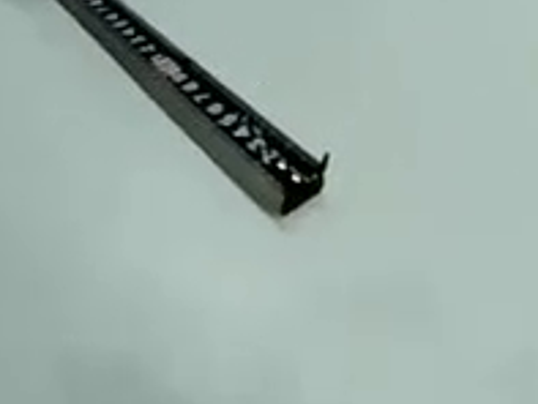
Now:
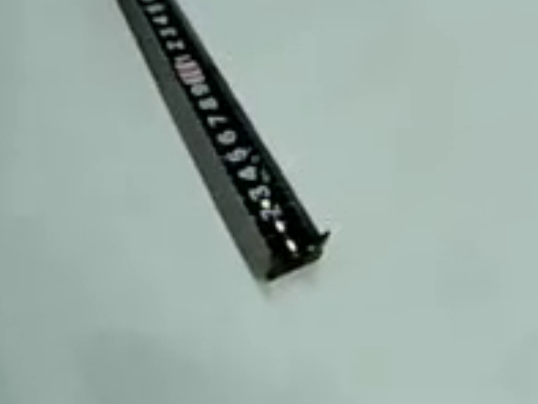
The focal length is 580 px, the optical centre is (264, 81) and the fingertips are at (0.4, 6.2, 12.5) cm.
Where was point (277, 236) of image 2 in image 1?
[282, 173]
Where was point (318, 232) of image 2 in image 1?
[317, 162]
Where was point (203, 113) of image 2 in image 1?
[188, 94]
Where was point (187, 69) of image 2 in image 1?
[163, 64]
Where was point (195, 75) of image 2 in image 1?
[171, 67]
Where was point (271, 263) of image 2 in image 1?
[283, 196]
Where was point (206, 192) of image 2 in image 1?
[203, 155]
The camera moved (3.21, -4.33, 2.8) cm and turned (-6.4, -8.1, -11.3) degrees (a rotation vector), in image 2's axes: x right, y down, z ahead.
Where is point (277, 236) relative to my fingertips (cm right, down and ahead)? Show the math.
In image 1: (282, 173)
Lens distortion: small
Corrected for the turn = (282, 173) rotated by (6.4, 8.1, 11.3) degrees = (352, 118)
Disparity in y = 118 - 236 = -118 px
Pixels from centre = 118 - 81 = 37 px
Depth = (focal length * move down - pixels from centre * move ahead) / disparity = (580 * (-4.33) - 37 * 2.8) / (-118) = (-2511.4 - 103.6) / (-118) = -2615 / (-118) = 22.2 cm
Right of the camera = (x - centre x) * depth / focal length = (277 - 264) * 22.2 / 580 = 0.5 cm
Down from the camera = (y - centre y) * depth / focal length = (236 - 81) * 22.2 / 580 = 5.9 cm
From the fingertips = (right, down, depth) - fingertips = (0.5, 5.9, 22.2) - (0.4, 6.2, 12.5) = (0.1, -0.3, 9.7) cm
Between the fingers? no
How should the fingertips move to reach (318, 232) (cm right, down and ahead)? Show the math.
In image 1: (317, 162)
Lens distortion: small
Corrected for the turn = (317, 162) rotated by (6.4, 8.1, 11.3) degrees = (389, 115)
Disparity in y = 115 - 232 = -117 px
Pixels from centre = 115 - 81 = 34 px
Depth = (focal length * move down - pixels from centre * move ahead) / disparity = (580 * (-4.33) - 34 * 2.8) / (-117) = (-2511.4 - 95.2) / (-117) = -2606.6 / (-117) = 22.3 cm
Right of the camera ≈ 2.1 cm
Down from the camera ≈ 6.0 cm
From the fingertips = (right, down, depth) - fingertips = (2.1, 6.0, 22.3) - (0.4, 6.2, 12.5) = (1.7, -0.2, 9.8) cm
Between the fingers? no
